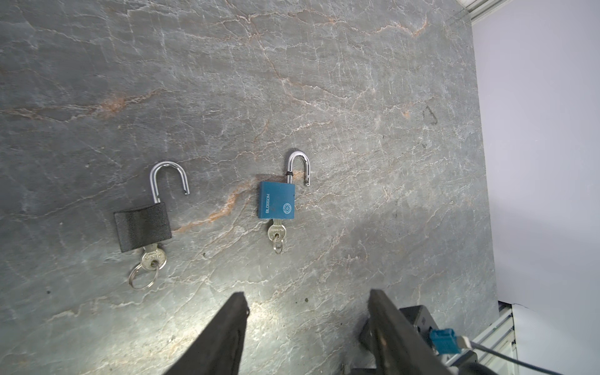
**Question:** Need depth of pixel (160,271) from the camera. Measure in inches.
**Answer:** The camera is 6.7 in from pixel (160,271).

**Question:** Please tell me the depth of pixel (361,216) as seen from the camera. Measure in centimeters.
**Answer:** About 28.7 cm from the camera.

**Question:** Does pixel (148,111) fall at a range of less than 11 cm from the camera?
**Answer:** no

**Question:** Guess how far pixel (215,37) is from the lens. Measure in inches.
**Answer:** Somewhere near 8.2 in.

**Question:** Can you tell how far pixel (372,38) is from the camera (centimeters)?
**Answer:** It's about 33.0 cm away.

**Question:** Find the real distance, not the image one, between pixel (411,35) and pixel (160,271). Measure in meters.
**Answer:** ~0.503 m

